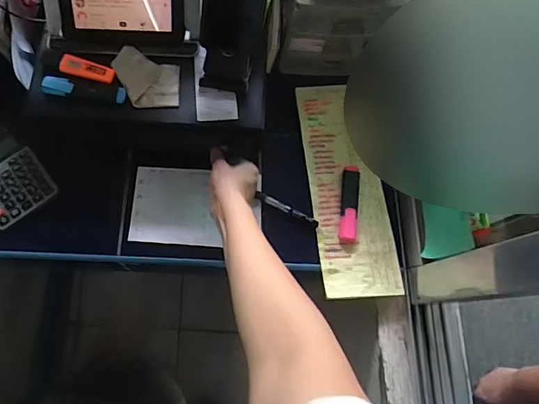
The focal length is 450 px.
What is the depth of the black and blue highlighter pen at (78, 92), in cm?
61.7
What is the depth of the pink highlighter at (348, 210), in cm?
66.4
